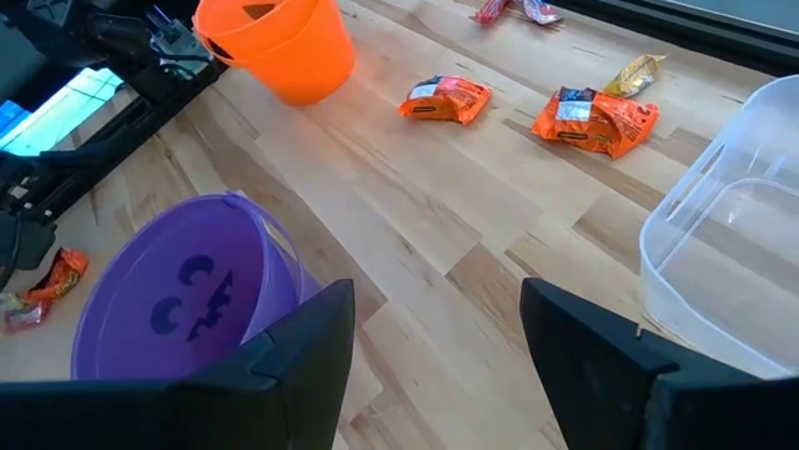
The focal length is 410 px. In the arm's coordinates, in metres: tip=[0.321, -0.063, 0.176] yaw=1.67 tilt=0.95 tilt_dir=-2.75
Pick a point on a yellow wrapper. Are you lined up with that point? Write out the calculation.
Yellow wrapper: pixel (631, 81)
Going straight down, the gripper lands at: (532, 394)
Offset right in the image ≈ 0.112 m
Offset up in the image ≈ 0.225 m
Image right, in the arm's axes = (cos(yaw), sin(yaw)) = (cos(1.67), sin(1.67)) = (-0.099, 0.995)
Image up, in the arm's axes = (-sin(yaw), cos(yaw)) = (-0.995, -0.099)
Move = offset right × image right + offset up × image up = 0.112 × (-0.099, 0.995) + 0.225 × (-0.995, -0.099) = (-0.235, 0.089) m
Target = tip + move = (0.321, -0.063) + (-0.235, 0.089) = (0.086, 0.026) m
Length of the move = √((-0.235)² + 0.089²) = 0.251 m
Lined up (within 0.02 m)? 0.251 ≥ 0.02, so no
